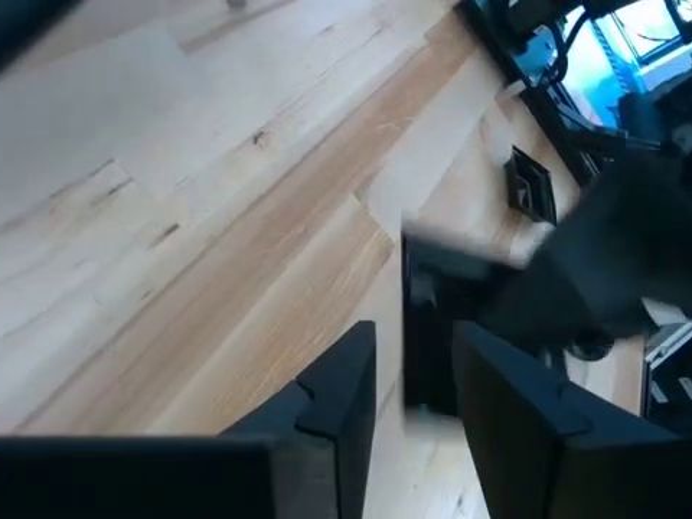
Question: Depth to the spot at [186, 261], please.
[A] 212.6 cm
[B] 98.1 cm
[C] 45.2 cm
[D] 20.9 cm
Answer: [D]

Question: Distance from the spot at [105, 154] to the spot at [281, 209]?
[A] 1.9 cm
[B] 8.4 cm
[C] 3.9 cm
Answer: [B]

Question: Can you tell how far the spot at [330, 36] is from the camera?
[A] 52.3 cm
[B] 31.9 cm
Answer: [B]

